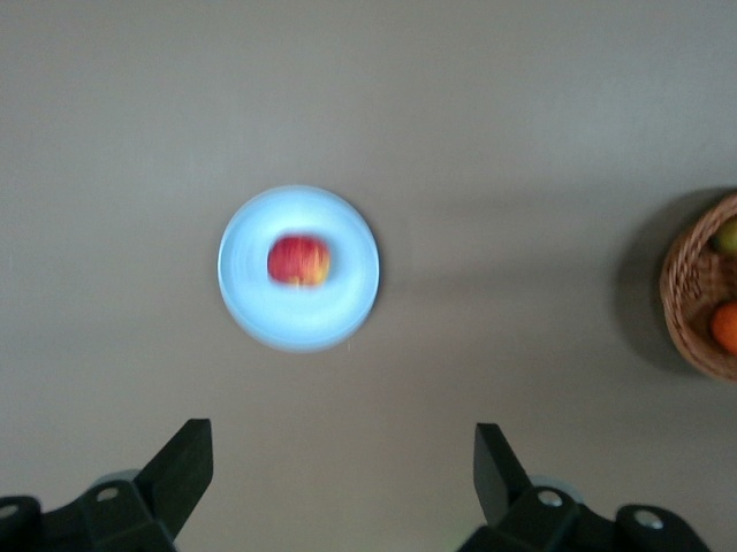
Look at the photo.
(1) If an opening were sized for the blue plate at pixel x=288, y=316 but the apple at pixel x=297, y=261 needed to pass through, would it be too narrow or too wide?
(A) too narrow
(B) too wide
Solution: (B) too wide
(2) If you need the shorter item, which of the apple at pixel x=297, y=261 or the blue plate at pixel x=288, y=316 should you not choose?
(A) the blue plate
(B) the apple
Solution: (A) the blue plate
